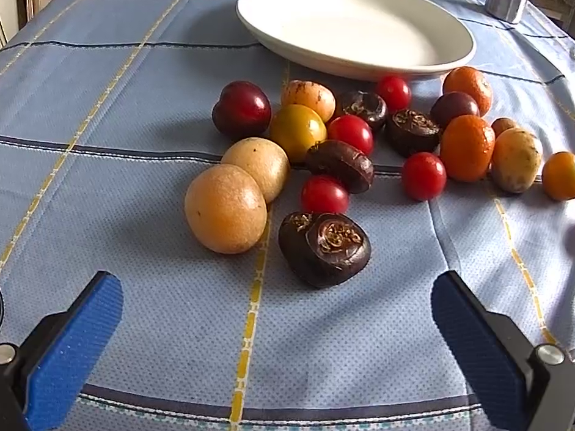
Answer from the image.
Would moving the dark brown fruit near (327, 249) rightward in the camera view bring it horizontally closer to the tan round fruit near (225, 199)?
no

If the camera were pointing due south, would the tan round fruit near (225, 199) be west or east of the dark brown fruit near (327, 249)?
east

